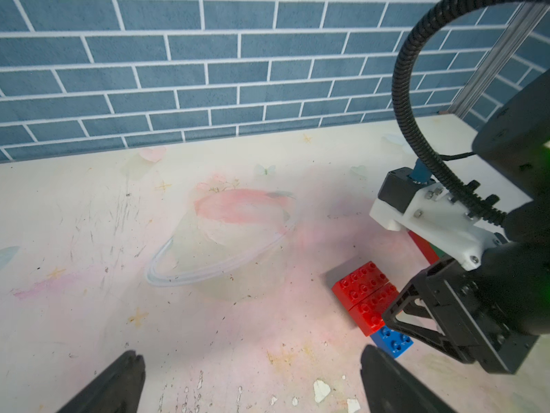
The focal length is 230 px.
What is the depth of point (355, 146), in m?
0.507
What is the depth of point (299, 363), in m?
0.268
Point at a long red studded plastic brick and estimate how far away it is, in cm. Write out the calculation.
Pixel: (365, 280)
Edge pixels: (338, 299), (379, 269)
Apparent size = √((379 − 338)² + (299 − 269)²) = 51 px
Real size ≈ 6.5 cm
Depth = focal length × real size / apparent size = 230 × 6.5 / 51 = 29.3 cm
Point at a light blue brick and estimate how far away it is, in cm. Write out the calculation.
Pixel: (253, 71)
Edge pixels: (208, 73), (267, 71)
Apparent size = √((267 − 208)² + (73 − 71)²) = 59 px
Real size ≈ 11.3 cm
Depth = focal length × real size / apparent size = 230 × 11.3 / 59 = 44.1 cm
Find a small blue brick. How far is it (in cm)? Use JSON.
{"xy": [393, 341], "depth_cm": 26.5}
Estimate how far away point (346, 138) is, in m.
0.520
